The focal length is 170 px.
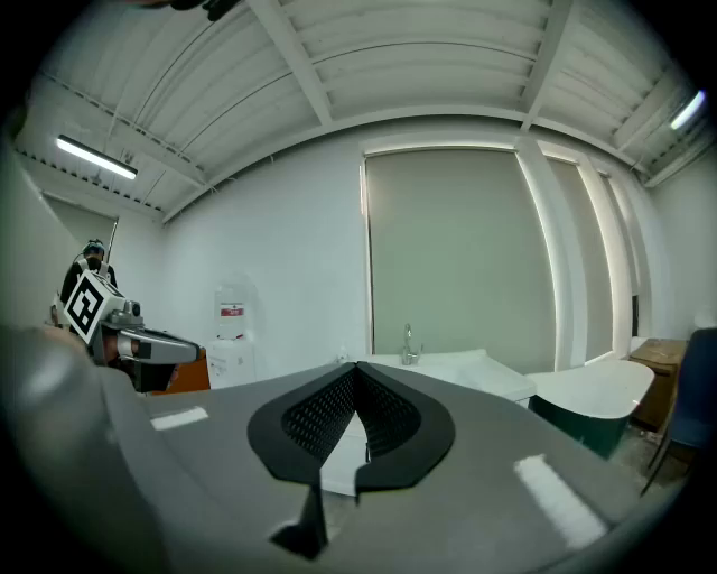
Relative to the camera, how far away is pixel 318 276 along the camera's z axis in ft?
3.884

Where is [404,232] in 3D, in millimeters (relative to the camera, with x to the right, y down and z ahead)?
(334, -379, 1218)

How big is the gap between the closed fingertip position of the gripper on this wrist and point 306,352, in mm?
1195

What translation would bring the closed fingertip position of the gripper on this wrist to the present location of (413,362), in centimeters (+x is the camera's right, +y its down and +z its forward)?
(32.6, 42.1, 82.1)

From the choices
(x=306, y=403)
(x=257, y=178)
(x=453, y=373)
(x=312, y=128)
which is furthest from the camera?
(x=257, y=178)

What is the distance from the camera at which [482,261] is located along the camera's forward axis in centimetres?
105.3

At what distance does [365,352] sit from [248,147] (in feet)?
7.661

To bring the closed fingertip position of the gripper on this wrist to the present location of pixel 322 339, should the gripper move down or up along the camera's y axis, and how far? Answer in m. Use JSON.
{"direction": "down", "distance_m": 0.336}

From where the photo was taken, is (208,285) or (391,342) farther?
(208,285)

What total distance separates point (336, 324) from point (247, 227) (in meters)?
1.314

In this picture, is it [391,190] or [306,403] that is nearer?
[306,403]

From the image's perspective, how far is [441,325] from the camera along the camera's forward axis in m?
1.080

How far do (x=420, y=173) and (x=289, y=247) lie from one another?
1251mm

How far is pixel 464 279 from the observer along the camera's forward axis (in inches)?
42.33

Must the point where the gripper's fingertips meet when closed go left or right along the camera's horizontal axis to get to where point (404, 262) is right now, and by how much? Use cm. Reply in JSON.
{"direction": "right", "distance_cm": 32.9}

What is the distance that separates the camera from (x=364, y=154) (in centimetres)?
135.4

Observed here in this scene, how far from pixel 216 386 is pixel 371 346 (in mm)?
1312

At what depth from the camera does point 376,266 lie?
1.242 meters

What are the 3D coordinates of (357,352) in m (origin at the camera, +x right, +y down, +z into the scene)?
(-0.016, 0.454, 1.057)

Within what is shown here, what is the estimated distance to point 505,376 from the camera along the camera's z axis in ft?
1.921

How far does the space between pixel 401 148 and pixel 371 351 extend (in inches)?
68.28

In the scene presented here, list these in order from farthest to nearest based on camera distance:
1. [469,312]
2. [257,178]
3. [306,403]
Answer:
[257,178] > [469,312] > [306,403]

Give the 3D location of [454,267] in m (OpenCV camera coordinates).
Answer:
(0.662, -0.111, 1.101)

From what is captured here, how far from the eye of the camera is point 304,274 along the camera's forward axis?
1214 mm

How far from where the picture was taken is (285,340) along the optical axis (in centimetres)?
119.8

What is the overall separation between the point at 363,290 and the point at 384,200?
2.530ft

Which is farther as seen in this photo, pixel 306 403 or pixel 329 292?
pixel 329 292
